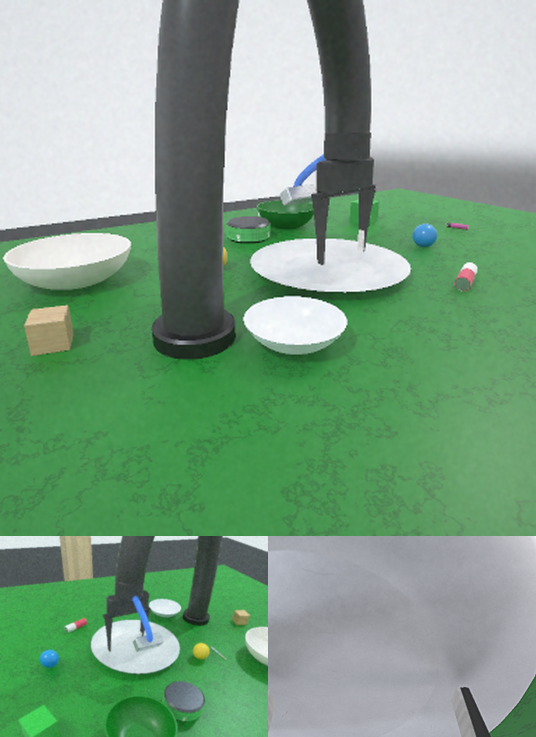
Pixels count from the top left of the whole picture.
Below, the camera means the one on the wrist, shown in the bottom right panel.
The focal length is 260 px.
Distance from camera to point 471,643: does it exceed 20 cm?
no
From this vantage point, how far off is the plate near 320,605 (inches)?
roughly 3.7 in
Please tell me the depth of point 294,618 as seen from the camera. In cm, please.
roughly 9.6 cm
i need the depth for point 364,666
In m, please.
roughly 0.118 m
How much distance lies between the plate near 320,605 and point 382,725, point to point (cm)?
roughly 9.2 cm
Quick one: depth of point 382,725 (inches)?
roughly 6.1 in
